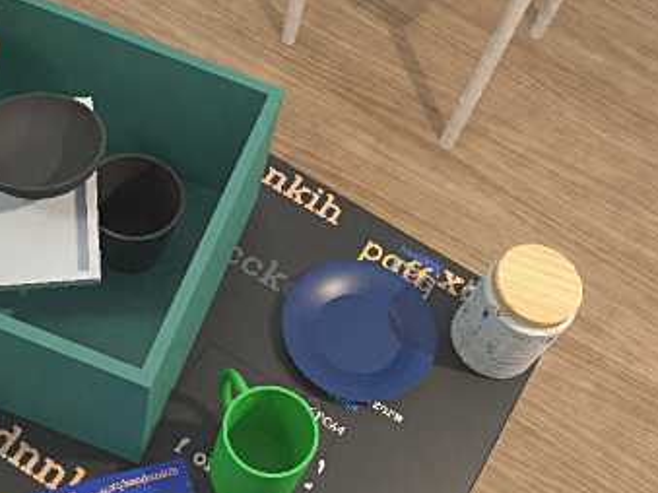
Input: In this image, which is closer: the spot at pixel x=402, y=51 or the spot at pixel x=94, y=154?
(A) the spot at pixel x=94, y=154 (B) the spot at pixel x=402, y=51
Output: (A) the spot at pixel x=94, y=154
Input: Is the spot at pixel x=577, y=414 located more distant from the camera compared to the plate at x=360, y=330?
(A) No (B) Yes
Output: (B) Yes
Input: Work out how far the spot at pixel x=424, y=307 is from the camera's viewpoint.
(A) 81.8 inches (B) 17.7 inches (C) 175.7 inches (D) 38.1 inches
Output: (D) 38.1 inches
